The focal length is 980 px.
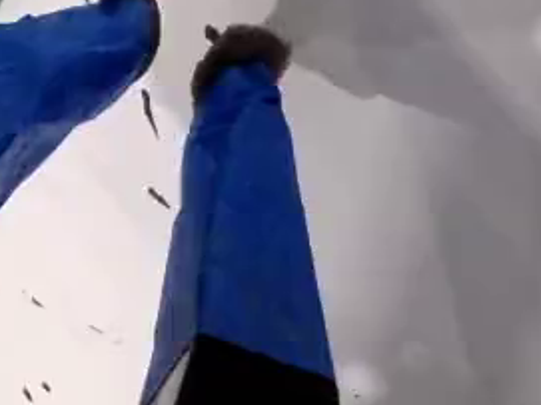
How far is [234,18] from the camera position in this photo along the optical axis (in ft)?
0.570

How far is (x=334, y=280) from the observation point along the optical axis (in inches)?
7.28

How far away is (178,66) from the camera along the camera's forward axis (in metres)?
0.187

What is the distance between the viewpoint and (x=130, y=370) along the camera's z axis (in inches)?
9.04
